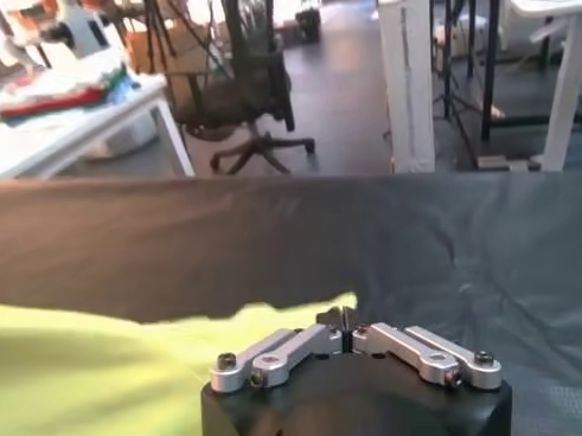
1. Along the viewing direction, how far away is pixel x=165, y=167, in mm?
2441
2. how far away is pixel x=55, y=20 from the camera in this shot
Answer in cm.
257.6
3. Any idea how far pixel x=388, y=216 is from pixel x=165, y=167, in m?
2.244
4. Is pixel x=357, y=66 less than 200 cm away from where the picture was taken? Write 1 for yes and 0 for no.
0
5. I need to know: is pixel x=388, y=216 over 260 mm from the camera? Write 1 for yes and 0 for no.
1
